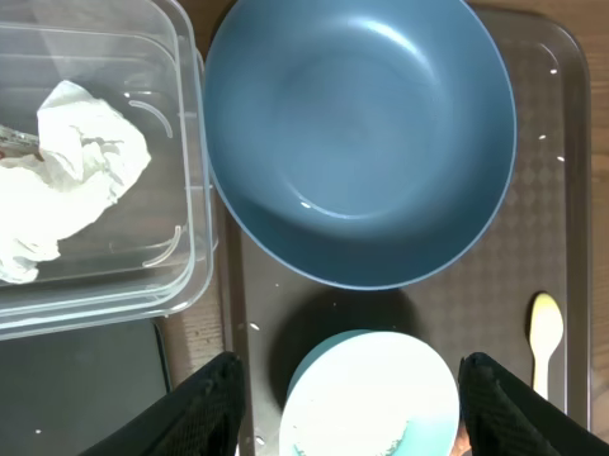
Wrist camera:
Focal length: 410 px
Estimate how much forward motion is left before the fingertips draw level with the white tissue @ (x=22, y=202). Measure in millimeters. 100 mm
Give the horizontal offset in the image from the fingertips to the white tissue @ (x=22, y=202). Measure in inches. 5.8 in left
